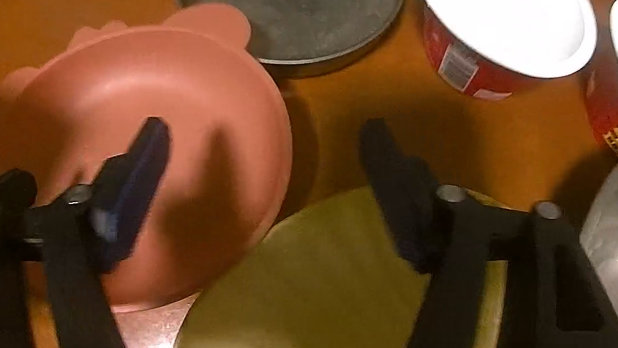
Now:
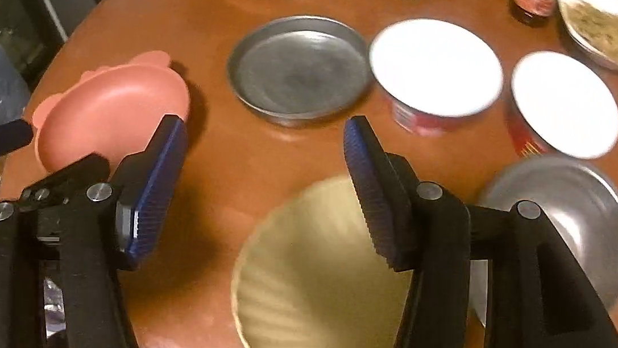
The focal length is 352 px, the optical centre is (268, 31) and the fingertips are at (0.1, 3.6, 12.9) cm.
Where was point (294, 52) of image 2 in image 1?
out of view
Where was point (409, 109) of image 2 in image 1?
[473, 57]
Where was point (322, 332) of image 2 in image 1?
out of view
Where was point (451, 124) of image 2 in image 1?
[523, 88]
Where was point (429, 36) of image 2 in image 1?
out of view
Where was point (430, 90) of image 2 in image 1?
[500, 31]
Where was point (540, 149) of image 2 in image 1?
out of view
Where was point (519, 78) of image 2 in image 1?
out of view
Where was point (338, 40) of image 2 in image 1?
out of view
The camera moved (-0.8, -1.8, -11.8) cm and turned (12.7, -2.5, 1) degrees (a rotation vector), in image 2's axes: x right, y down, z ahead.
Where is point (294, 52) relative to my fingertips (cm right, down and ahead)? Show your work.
Same point in image 1: out of view, so can't triangulate
Estimated depth: about 36.3 cm
Right of the camera = (x - centre x) * depth / focal length = (294 - 268) * 36.3 / 352 = 2.7 cm
Down from the camera = (y - centre y) * depth / focal length = (52 - 31) * 36.3 / 352 = 2.2 cm
From the fingertips = (right, down, depth) - fingertips = (2.7, 2.2, 36.3) - (0.1, 3.6, 12.9) = (2.6, -1.4, 23.4) cm
If I closed now, would that point be between the fingertips? no
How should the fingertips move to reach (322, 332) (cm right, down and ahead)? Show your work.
Same point in image 1: out of view, so can't triangulate
Estimated depth: about 15.2 cm
Right of the camera: about 3.2 cm
Down from the camera: about 18.1 cm
From the fingertips = (right, down, depth) - fingertips = (3.2, 18.1, 15.2) - (0.1, 3.6, 12.9) = (3.1, 14.5, 2.3) cm
If I closed now, would that point be between the fingertips? no
